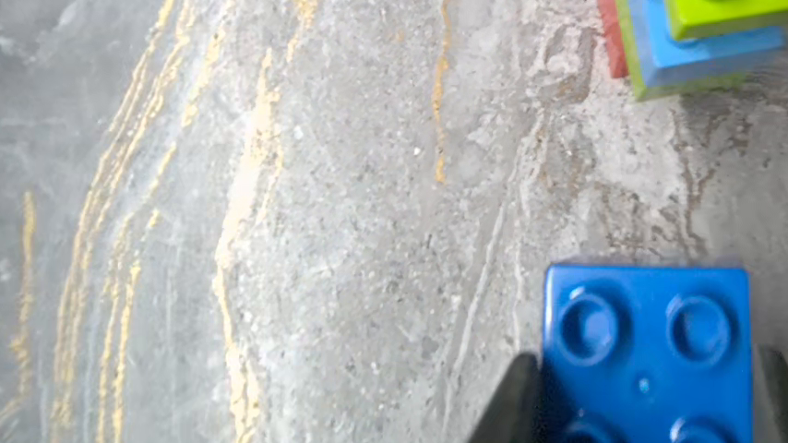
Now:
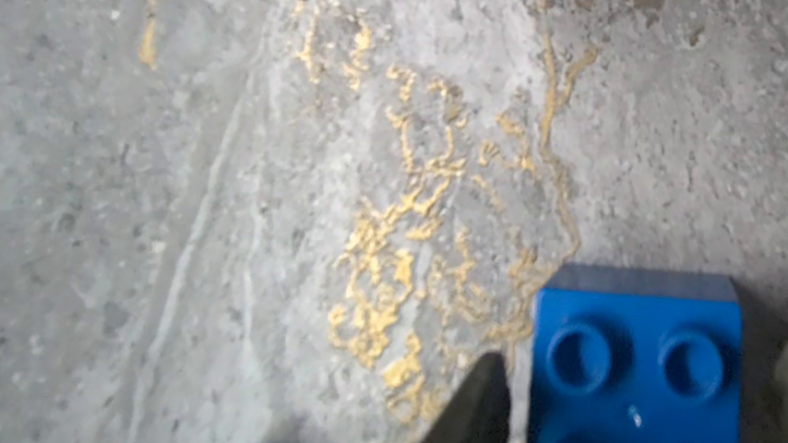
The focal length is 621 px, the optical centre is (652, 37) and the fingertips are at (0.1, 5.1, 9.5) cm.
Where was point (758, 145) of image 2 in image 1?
out of view
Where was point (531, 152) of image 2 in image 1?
[680, 231]
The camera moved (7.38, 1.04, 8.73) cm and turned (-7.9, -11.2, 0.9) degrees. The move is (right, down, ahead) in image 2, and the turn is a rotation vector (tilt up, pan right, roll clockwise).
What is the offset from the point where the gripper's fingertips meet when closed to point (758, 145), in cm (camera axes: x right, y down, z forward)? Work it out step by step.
In image 1: out of view, so can't triangulate
Depth by eye ≈ 11.8 cm
Right of the camera ≈ 2.0 cm
Down from the camera ≈ 1.9 cm
From the fingertips = (right, down, depth) − fingertips = (2.0, 1.9, 11.8) − (0.1, 5.1, 9.5) = (1.9, -3.2, 2.3) cm
Between the fingers? no
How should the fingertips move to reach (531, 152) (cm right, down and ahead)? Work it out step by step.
In image 1: (680, 231)
Lens distortion: small
Without the rotation = (680, 231) rotated by (7.9, 11.2, -0.9) degrees = (804, 143)
Disparity in x = 804 − 531 = 273 px
Pixels from centre = 804 − 652 = 152 px
Depth = (focal length × move right − pixels from centre × move ahead) ÷ disparity = (621 × 7.38 − 152 × 8.73) ÷ 273 = (4582.98 − 1326.96) ÷ 273 = 3256.02 ÷ 273 = 11.9 cm
Right of the camera = (x − centre x) × depth ÷ focal length = (531 − 652) × 11.9 ÷ 621 = -2.3 cm
Down from the camera = (y − centre y) × depth ÷ focal length = (152 − 37) × 11.9 ÷ 621 = 2.2 cm
From the fingertips = (right, down, depth) − fingertips = (-2.3, 2.2, 11.9) − (0.1, 5.1, 9.5) = (-2.4, -2.9, 2.4) cm
Between the fingers? no
